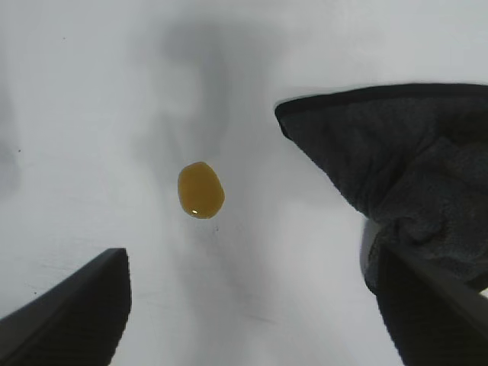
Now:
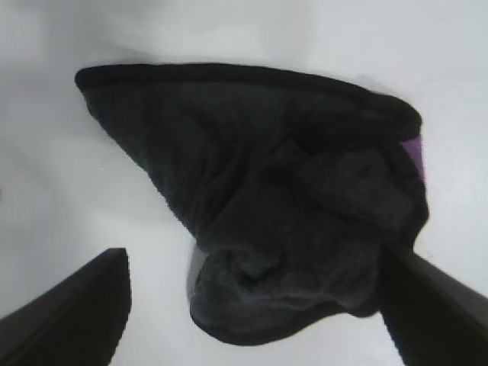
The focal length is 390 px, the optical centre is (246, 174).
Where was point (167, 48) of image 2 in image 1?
[336, 82]
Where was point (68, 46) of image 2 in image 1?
[268, 92]
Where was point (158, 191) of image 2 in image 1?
[334, 185]
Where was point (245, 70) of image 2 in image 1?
[398, 88]
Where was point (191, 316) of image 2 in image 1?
[366, 282]
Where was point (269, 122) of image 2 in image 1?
[422, 125]
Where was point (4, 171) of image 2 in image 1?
[228, 179]
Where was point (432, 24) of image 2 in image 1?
out of view
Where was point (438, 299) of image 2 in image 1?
on the gripper
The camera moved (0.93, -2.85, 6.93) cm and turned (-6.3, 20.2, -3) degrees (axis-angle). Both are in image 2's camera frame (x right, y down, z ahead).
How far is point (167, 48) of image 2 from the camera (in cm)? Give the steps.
Same point in image 1: (336, 82)
Lens distortion: small
With the camera's turn undone = (336, 82) rotated by (6.3, -20.2, 3) degrees = (203, 39)
Disparity in x = 203 − 167 = 36 px
Pixels from centre = 203 − 246 = -43 px
Depth = (focal length × move right − pixels from centre × move ahead) / disparity = (390 × 0.93 − (-43) × 6.93) / 36 = (362.7 − (-297.99)) / 36 = 660.69 / 36 = 18.4 cm
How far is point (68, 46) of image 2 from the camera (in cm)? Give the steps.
Same point in image 1: (268, 92)
Lens distortion: small
With the camera's turn undone = (268, 92) rotated by (6.3, -20.2, 3) degrees = (131, 39)
Disparity in x = 131 − 68 = 63 px
Pixels from centre = 131 − 246 = -115 px
Depth = (focal length × move right − pixels from centre × move ahead) / disparity = (390 × 0.93 − (-115) × 6.93) / 63 = (362.7 − (-796.95)) / 63 = 1159.65 / 63 = 18.4 cm
